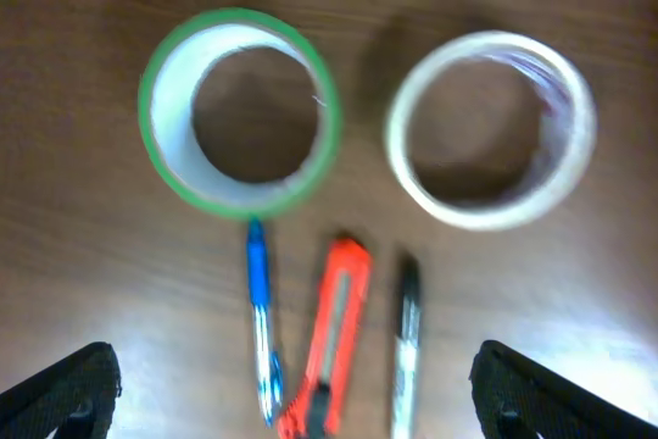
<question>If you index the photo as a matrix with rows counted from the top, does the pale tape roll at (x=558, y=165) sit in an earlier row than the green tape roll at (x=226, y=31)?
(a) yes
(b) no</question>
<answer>(b) no</answer>
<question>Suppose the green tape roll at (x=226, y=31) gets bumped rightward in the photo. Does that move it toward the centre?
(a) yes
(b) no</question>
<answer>(a) yes</answer>
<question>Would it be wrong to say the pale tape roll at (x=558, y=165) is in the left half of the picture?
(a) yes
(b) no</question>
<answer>(a) yes</answer>
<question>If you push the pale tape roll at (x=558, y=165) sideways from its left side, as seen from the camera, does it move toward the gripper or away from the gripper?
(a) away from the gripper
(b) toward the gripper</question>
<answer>(a) away from the gripper</answer>
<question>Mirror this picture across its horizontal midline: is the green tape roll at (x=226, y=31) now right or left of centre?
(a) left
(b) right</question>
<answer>(a) left</answer>
